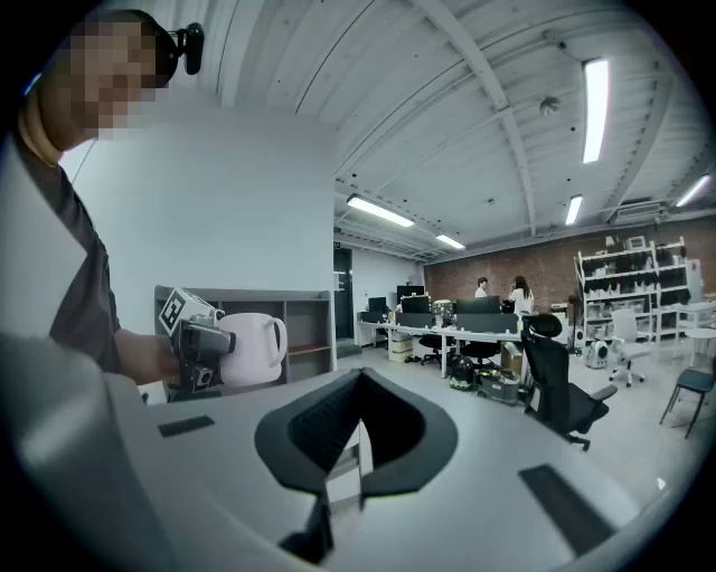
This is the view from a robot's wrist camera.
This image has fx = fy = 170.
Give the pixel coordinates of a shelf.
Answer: (301, 324)
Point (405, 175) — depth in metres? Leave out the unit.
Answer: 1.98
